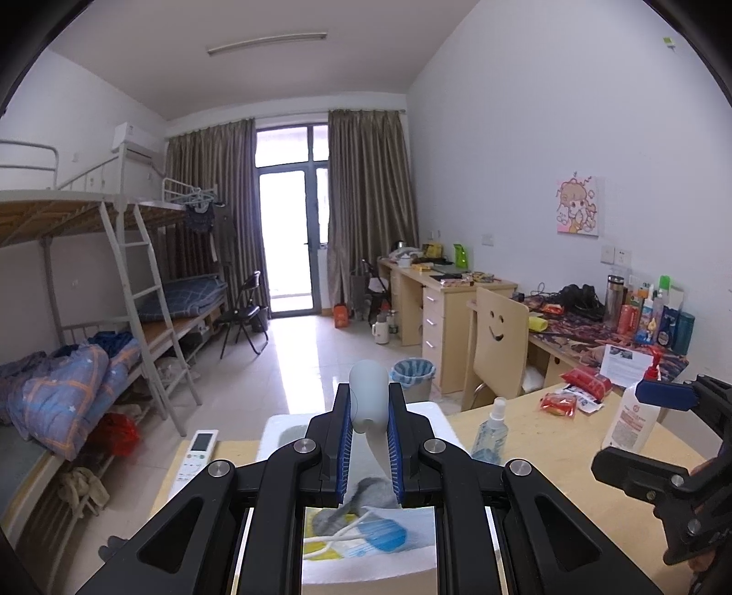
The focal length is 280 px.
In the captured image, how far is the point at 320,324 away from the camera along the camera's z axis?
3.36m

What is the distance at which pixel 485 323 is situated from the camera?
110.7 cm

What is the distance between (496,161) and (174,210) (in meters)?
2.61

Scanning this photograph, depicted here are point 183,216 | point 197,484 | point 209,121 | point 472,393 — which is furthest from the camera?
point 209,121

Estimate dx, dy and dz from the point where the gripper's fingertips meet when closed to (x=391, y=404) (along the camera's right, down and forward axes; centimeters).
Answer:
(0.9, -0.2, -2.6)

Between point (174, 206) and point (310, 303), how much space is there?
2215mm

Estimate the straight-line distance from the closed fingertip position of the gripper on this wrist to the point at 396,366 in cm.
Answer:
160.0

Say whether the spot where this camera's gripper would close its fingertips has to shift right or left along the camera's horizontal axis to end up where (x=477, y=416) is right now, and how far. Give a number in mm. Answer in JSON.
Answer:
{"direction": "right", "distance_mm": 206}

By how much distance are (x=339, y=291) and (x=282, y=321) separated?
83.3 cm

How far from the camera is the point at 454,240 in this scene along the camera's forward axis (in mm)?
2520

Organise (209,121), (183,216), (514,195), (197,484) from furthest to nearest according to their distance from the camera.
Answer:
(209,121) → (183,216) → (514,195) → (197,484)

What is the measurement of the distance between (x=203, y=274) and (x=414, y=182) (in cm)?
295.2

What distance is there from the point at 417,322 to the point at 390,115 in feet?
9.09

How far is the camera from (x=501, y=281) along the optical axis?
1.74 metres

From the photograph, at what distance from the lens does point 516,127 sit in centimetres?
131.4

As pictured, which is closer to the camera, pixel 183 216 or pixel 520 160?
pixel 520 160

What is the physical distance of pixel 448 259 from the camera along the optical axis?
2719 mm

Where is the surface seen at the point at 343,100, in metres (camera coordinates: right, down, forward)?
(-0.328, -2.880, 2.905)

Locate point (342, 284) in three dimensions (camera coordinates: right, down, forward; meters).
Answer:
(-0.321, -0.422, 3.499)

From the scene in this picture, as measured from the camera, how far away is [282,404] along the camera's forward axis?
179.0 cm

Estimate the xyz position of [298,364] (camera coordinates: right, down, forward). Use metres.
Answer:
(-0.601, 0.392, 2.354)

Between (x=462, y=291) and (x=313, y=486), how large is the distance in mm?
1651

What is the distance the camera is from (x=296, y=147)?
3.14m

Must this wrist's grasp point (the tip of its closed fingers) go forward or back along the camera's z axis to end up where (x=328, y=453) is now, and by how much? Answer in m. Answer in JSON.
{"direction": "back", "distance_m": 0.054}

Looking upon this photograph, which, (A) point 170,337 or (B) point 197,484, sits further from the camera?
(A) point 170,337

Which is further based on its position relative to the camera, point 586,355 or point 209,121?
point 209,121

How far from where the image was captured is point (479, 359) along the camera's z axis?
1200 mm
